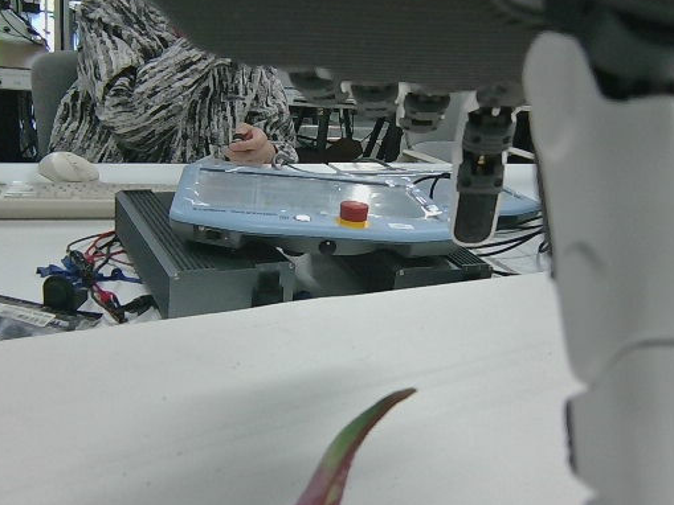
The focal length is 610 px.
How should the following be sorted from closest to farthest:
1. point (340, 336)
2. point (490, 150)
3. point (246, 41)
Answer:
point (246, 41), point (490, 150), point (340, 336)

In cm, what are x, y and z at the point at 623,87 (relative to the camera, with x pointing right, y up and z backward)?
(3.7, 2.1, -7.6)

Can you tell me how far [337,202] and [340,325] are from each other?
25.3cm

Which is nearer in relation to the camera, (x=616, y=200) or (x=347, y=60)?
(x=616, y=200)

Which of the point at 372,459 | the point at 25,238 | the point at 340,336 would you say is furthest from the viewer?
the point at 25,238

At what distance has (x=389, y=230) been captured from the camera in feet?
1.981

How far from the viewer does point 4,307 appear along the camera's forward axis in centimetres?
53.2

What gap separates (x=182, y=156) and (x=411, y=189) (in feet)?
1.960

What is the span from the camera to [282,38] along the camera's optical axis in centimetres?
10.7

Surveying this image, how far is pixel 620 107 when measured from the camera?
0.250 ft

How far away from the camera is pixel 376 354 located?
1.303 feet

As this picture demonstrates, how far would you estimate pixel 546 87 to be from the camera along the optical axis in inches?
3.27

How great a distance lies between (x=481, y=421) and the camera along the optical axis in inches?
13.60

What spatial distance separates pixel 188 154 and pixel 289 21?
111.6 cm

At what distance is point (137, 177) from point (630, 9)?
0.891 meters

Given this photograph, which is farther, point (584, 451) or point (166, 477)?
point (166, 477)

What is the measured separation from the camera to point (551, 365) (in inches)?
16.05

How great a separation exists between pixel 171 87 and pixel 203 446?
37.26 inches

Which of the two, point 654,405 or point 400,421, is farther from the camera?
point 400,421

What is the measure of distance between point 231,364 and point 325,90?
23.1 cm

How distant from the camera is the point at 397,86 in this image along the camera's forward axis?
0.174 m

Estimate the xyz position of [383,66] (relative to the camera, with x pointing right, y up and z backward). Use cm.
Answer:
(0.9, 3.5, -11.3)

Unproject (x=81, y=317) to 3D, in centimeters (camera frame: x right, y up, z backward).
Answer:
(-21.7, -5.5, -53.3)
